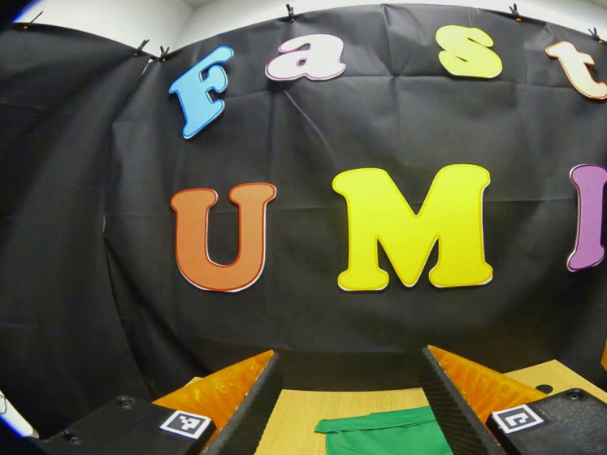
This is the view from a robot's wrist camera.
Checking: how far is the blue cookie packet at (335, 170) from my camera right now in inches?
I'd need a view that shows the blue cookie packet, and this one doesn't.
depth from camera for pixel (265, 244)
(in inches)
About 19.3 inches.
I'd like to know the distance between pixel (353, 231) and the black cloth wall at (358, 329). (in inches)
approx 8.6 inches
